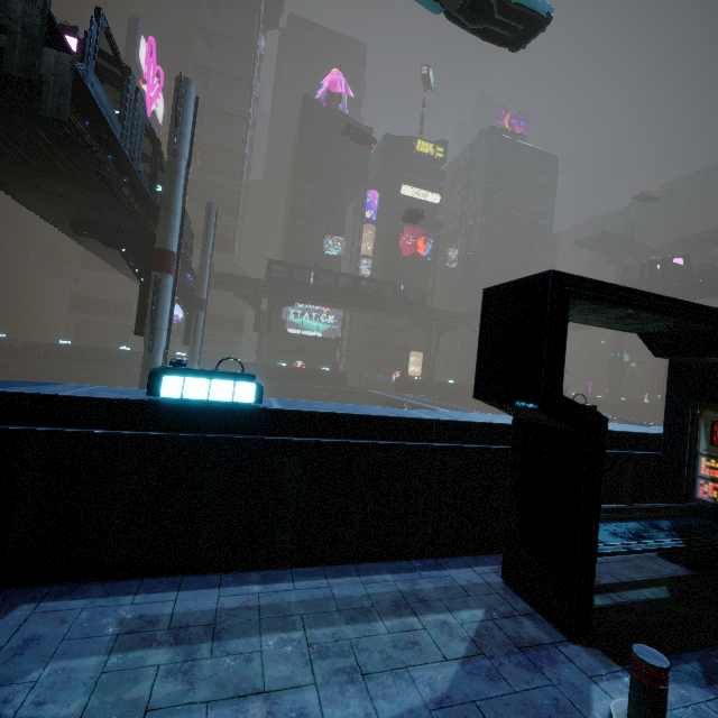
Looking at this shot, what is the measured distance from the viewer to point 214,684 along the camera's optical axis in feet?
9.40

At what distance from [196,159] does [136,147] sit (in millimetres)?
51742

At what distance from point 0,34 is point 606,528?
1466 centimetres

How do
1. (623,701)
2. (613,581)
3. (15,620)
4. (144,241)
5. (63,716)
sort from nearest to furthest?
(63,716) → (623,701) → (15,620) → (613,581) → (144,241)

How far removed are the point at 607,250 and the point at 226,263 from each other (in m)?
67.7

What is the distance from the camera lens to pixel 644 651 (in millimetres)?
2895

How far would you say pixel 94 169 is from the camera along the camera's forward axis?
11492 mm

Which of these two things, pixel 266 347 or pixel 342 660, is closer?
pixel 342 660

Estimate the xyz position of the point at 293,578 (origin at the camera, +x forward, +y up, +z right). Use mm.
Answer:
(4387, -2680, -802)

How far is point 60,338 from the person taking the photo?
62906mm

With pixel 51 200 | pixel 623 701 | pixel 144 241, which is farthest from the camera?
pixel 144 241

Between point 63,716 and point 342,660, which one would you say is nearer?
point 63,716

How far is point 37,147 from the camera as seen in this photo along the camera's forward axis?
10477 mm

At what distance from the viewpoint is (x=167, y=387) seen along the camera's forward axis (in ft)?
13.9

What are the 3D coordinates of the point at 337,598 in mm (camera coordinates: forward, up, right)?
(4090, -2729, -249)

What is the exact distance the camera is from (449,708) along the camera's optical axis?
113 inches

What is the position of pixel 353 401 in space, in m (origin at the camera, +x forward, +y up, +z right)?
(48.31, -5.66, -0.68)

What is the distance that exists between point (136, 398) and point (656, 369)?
10161 centimetres

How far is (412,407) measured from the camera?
116ft

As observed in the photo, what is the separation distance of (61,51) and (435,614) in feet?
42.5

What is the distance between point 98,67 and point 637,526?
2051cm

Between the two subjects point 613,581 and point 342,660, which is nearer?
point 342,660

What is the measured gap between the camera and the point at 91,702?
2.62m
